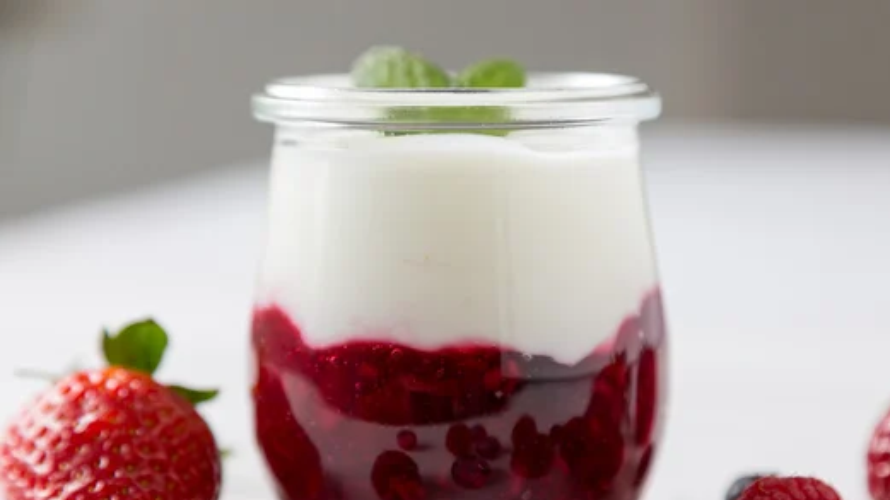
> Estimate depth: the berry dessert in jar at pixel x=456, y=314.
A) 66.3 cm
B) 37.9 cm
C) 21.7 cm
B
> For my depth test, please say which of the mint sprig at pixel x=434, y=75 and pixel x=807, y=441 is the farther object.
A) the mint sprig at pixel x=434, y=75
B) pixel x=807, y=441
B
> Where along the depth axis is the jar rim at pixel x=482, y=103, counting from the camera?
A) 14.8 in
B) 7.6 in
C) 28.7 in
A
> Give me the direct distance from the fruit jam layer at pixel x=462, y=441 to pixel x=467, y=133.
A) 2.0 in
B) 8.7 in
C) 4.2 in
A
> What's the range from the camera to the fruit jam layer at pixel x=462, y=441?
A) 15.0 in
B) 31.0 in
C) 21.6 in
A
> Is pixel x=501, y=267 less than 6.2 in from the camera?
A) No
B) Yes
A
